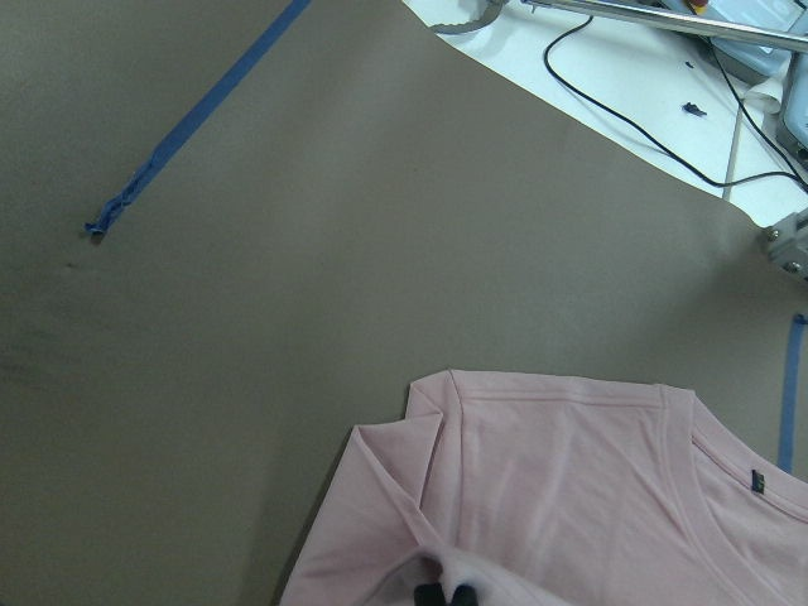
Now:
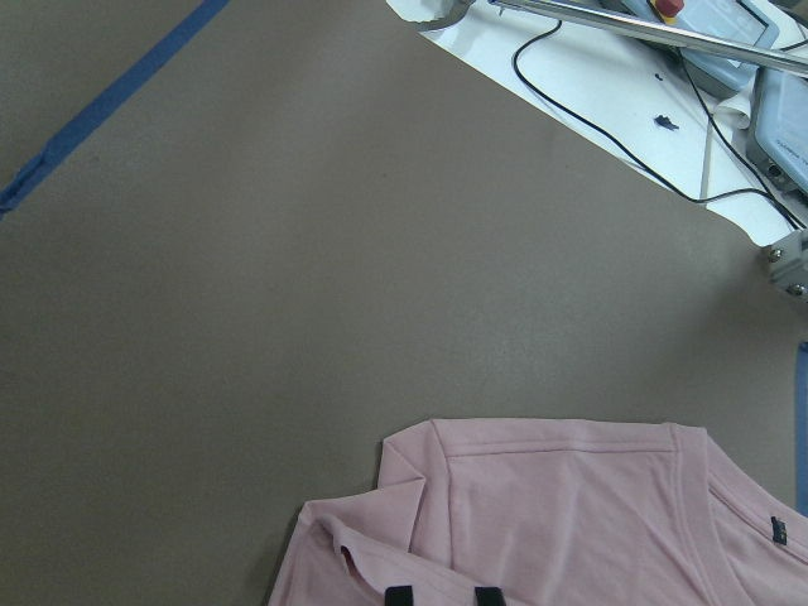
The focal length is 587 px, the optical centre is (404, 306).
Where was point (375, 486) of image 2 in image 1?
[403, 417]
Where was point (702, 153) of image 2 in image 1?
[730, 138]
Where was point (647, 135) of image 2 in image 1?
[673, 122]
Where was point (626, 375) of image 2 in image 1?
[623, 340]
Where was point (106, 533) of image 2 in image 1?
[204, 442]
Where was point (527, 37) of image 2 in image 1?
[558, 32]
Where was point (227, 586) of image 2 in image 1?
[291, 485]
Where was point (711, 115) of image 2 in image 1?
[741, 100]
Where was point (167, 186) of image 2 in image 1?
[242, 183]
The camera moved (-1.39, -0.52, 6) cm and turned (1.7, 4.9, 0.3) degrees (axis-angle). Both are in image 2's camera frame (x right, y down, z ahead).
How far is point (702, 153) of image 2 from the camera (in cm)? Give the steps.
In image 1: (730, 138)
Lens distortion: small
With the camera's turn undone = (730, 138) rotated by (-1.7, -4.9, -0.3) degrees = (664, 162)
Disparity in x = 664 - 702 = -38 px
Pixels from centre = 664 - 404 = 260 px
Depth = (focal length * move right - pixels from centre * move ahead) / disparity = (587 * (-1.39) - 260 * 6) / (-38) = (-815.93 - 1560) / (-38) = -2375.93 / (-38) = 62.5 cm
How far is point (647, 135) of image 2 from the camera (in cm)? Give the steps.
In image 1: (673, 122)
Lens distortion: small
With the camera's turn undone = (673, 122) rotated by (-1.7, -4.9, -0.3) degrees = (612, 146)
Disparity in x = 612 - 647 = -35 px
Pixels from centre = 612 - 404 = 208 px
Depth = (focal length * move right - pixels from centre * move ahead) / disparity = (587 * (-1.39) - 208 * 6) / (-35) = (-815.93 - 1248) / (-35) = -2063.93 / (-35) = 59.0 cm
